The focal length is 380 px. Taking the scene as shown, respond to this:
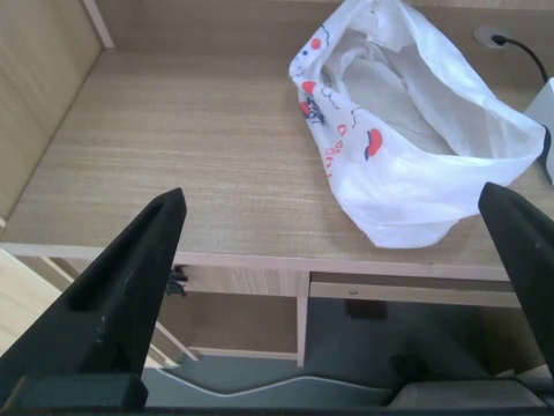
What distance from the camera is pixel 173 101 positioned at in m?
0.487

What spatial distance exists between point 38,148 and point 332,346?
31.30 inches

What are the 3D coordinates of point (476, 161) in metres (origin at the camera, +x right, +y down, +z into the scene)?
(0.150, -0.035, 0.276)

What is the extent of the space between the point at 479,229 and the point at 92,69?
523 mm

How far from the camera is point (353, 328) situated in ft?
3.245

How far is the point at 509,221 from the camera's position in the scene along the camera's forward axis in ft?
0.352

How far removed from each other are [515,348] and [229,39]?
0.871m

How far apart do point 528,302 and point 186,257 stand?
1.043ft

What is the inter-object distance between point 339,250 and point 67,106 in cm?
37.9

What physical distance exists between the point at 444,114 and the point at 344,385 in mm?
726

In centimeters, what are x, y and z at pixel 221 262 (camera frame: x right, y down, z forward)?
(-5.5, 5.5, 37.8)

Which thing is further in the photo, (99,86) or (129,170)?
(99,86)

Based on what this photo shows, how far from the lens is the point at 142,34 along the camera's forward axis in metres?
0.570

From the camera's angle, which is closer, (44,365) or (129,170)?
(44,365)

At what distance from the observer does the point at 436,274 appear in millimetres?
362

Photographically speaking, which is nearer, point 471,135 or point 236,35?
point 471,135

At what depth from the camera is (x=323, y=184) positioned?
1.342 feet

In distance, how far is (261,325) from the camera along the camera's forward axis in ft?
2.930

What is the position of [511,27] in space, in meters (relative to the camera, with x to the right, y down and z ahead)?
(0.364, -0.280, 0.568)

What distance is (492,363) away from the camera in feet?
2.978

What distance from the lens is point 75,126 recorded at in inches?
18.28

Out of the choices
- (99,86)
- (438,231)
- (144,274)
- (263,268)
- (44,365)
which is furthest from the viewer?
(99,86)

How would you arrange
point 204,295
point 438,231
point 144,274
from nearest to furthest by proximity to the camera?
point 144,274, point 438,231, point 204,295
